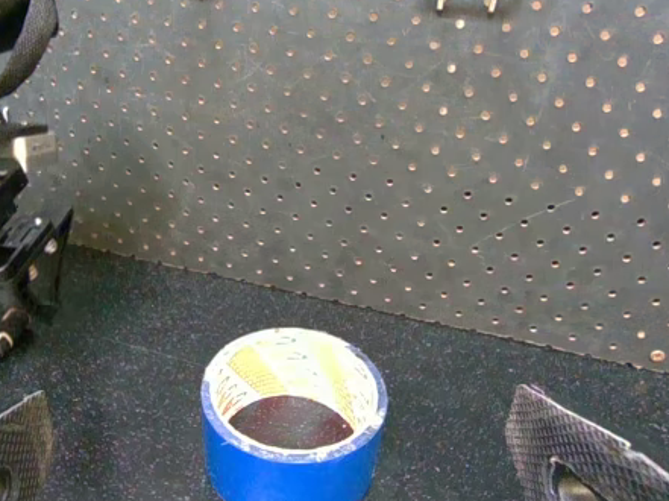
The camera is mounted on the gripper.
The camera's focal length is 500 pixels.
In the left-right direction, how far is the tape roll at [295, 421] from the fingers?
Should be 0.5 centimeters to the right.
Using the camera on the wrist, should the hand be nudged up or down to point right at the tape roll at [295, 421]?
Camera frame says down.
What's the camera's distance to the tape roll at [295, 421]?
I'd estimate 29.2 centimeters.
